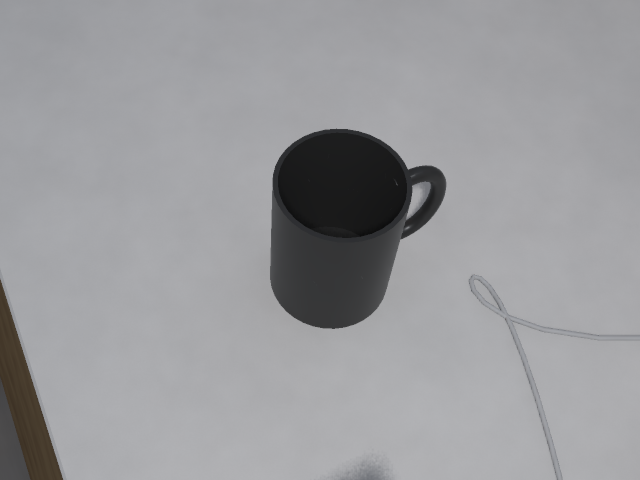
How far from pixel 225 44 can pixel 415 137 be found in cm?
17.2

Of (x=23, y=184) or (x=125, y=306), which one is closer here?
(x=125, y=306)

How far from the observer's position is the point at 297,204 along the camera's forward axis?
0.528 m

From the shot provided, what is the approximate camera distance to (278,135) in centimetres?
61.1

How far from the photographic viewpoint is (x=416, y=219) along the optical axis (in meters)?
0.536

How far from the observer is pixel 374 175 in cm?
50.3

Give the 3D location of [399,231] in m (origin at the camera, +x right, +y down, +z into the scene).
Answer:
(0.045, -0.005, 0.465)

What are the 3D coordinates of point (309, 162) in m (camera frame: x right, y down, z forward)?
(-0.006, -0.047, 0.497)

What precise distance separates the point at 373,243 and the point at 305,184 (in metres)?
0.085

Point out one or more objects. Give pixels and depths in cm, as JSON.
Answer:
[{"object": "mug", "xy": [341, 204], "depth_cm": 54.2}]

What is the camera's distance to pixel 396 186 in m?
0.486

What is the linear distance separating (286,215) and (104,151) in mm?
206

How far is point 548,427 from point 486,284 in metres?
0.102

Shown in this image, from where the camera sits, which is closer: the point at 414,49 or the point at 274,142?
the point at 274,142

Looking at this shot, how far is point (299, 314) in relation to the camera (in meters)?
0.523

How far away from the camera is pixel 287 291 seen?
511 millimetres

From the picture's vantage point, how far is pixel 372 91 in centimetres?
64.0

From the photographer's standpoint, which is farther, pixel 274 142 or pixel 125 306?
pixel 274 142
